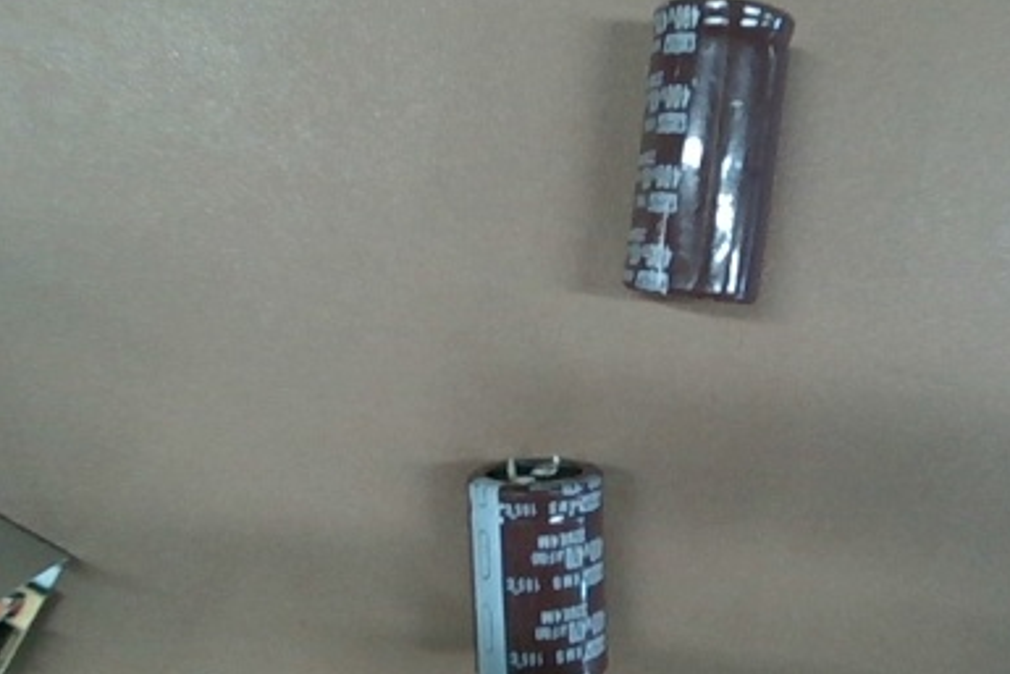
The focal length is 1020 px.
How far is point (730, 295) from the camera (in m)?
0.212
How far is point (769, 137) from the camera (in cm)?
21.2
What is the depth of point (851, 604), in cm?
24.8
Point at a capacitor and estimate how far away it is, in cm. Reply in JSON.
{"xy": [539, 578], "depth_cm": 21.5}
